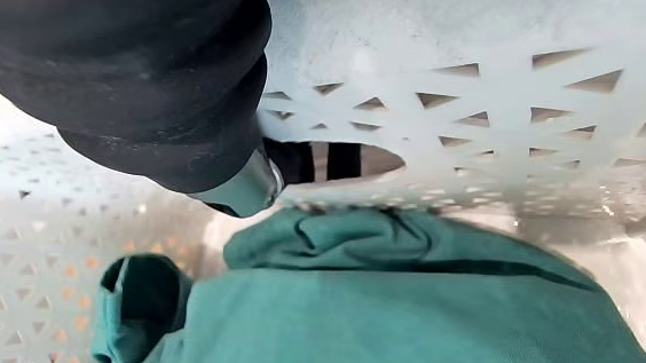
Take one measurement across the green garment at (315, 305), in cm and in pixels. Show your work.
Physical size ≈ 23.3 cm
Edge pixels: (97, 305), (614, 305)
Apparent size = 614 − 97 = 517 px
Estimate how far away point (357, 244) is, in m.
0.161
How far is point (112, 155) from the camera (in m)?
0.068
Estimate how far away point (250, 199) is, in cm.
11.5
